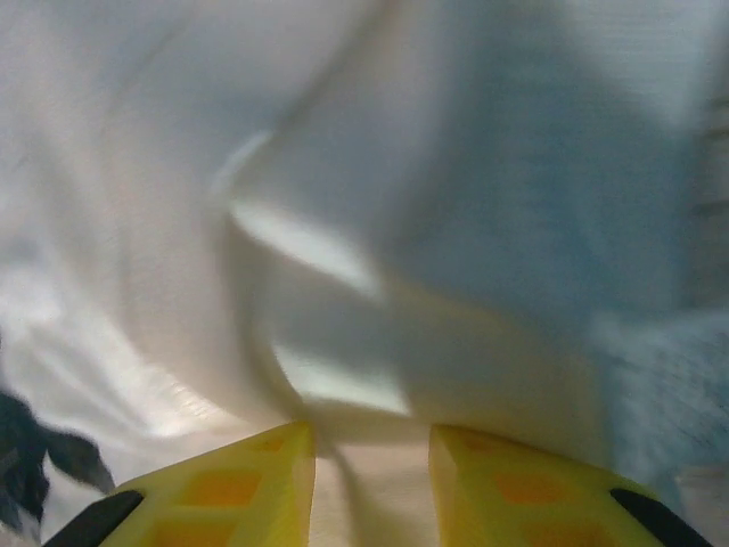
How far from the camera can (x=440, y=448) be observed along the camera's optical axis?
82mm

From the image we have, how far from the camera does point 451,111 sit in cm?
7.8

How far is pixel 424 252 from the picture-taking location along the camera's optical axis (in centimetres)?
8.6

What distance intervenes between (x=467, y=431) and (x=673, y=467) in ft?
0.116

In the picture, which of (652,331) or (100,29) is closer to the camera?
(652,331)

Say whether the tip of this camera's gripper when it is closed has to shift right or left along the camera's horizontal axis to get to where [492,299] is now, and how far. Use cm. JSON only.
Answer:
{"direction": "right", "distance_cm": 2.2}

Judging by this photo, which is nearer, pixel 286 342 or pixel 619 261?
pixel 619 261

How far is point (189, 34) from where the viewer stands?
96mm

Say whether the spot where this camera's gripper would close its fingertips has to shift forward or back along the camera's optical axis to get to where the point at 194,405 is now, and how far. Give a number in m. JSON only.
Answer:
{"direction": "forward", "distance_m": 0.025}

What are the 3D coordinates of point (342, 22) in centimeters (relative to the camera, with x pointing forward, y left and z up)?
(8.3, 0.4, 4.8)

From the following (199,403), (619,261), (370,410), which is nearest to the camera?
(619,261)

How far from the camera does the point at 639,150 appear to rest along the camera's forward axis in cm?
6.7

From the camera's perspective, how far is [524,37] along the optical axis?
0.070 metres

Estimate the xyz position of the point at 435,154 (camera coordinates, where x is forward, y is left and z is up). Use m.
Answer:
(0.081, -0.013, 0.023)

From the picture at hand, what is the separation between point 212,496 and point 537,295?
65 mm

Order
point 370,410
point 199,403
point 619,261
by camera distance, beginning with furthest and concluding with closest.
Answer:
point 199,403, point 370,410, point 619,261

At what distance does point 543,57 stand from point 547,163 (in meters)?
0.016

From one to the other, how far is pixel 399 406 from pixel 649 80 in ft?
0.234

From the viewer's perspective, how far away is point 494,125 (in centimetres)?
7.6

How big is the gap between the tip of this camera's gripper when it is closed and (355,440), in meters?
0.009

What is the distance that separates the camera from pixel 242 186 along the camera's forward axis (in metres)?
0.095

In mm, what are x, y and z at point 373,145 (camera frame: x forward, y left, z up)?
(86, -1, 26)

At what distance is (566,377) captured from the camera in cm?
8.2

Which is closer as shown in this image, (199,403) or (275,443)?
(275,443)

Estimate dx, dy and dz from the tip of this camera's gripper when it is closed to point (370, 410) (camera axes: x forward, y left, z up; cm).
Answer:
(0.2, 0.0, 0.6)

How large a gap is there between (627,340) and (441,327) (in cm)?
3.2
